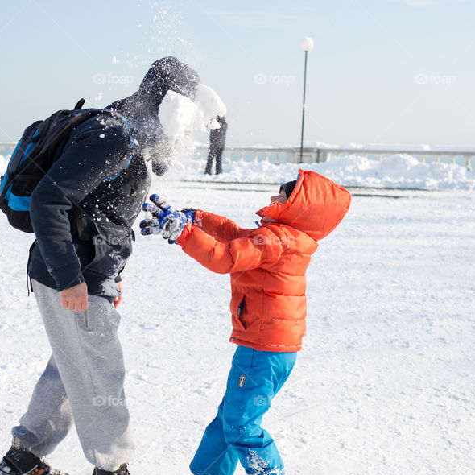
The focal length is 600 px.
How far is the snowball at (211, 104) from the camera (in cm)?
222.3
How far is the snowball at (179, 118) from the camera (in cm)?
206.8
